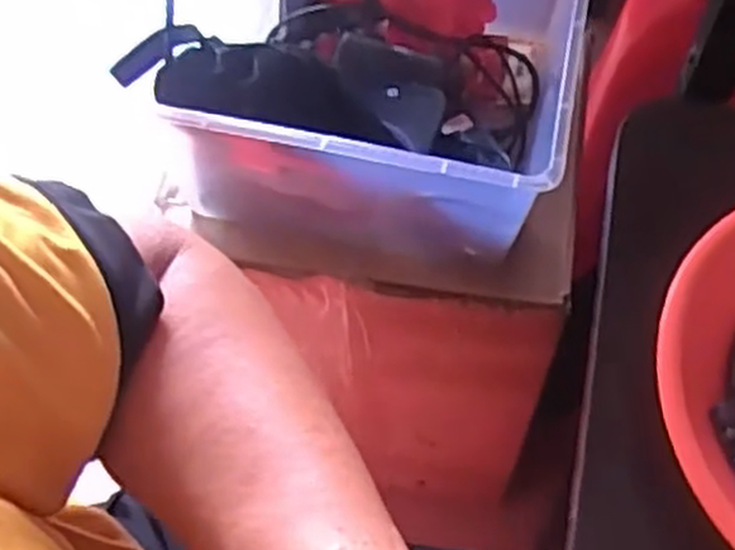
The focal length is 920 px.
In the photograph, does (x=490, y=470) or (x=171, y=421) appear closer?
(x=171, y=421)

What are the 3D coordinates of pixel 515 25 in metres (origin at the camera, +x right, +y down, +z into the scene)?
(0.130, -0.219, 0.801)

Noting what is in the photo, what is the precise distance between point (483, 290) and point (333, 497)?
399 mm

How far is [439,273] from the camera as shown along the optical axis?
0.69 meters

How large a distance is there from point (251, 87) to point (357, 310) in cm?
20.4

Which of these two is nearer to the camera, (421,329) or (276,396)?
(276,396)

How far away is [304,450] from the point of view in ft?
1.04

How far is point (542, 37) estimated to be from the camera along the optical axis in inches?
31.44

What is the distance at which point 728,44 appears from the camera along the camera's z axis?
554 mm

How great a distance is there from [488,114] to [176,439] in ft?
1.68

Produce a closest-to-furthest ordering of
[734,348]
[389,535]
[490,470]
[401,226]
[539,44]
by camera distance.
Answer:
[389,535]
[734,348]
[401,226]
[539,44]
[490,470]

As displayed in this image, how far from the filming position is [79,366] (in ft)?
1.05

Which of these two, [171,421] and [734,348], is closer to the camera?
[171,421]

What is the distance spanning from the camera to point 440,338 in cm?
73.5

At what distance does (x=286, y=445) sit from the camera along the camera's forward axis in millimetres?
319

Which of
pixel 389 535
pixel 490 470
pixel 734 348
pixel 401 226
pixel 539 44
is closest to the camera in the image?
pixel 389 535

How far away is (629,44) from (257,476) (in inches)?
28.13

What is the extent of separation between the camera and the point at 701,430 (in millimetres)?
344

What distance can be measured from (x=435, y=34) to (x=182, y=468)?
0.50m

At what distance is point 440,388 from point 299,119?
31.7 cm

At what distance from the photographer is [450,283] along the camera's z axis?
690 millimetres

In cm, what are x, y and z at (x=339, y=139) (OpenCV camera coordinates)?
(-1.7, -8.4, 57.8)

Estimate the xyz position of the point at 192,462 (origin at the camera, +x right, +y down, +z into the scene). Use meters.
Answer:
(-0.059, 0.064, 0.323)
